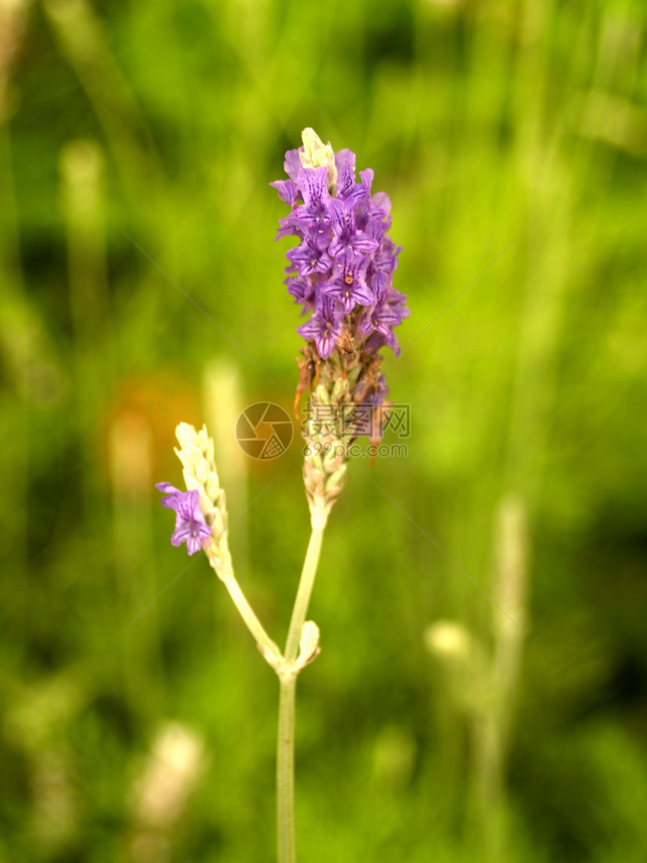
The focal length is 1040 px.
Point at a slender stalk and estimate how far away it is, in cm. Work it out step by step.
Position in the image: (305, 588)
Edge pixels: (287, 664), (322, 511)
Size in pixels = √((322 - 287)² + (664 - 511)²) = 157 px
Actual size ≈ 2.1 cm
Depth = focal length × actual size / size in pixels = 1040 × 2.1 / 157 = 13.9 cm
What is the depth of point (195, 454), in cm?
13.7
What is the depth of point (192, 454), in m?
0.14
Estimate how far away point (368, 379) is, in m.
0.15
